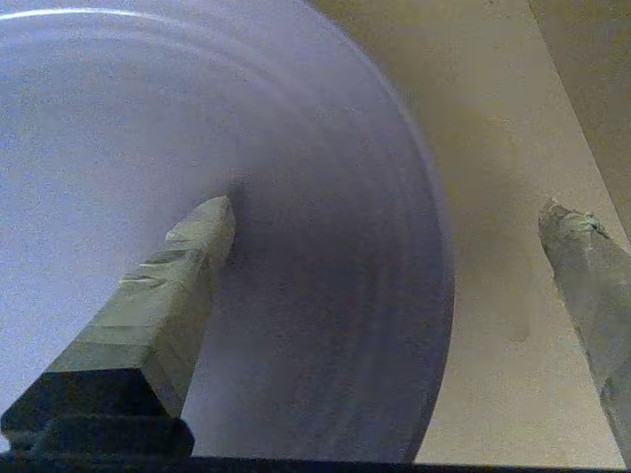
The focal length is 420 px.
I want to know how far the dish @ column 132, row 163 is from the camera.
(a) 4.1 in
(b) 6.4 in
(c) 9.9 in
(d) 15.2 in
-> (b) 6.4 in
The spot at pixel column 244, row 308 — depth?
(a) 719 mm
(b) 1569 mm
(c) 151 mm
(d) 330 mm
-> (c) 151 mm
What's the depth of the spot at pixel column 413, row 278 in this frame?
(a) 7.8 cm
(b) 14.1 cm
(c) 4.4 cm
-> (b) 14.1 cm
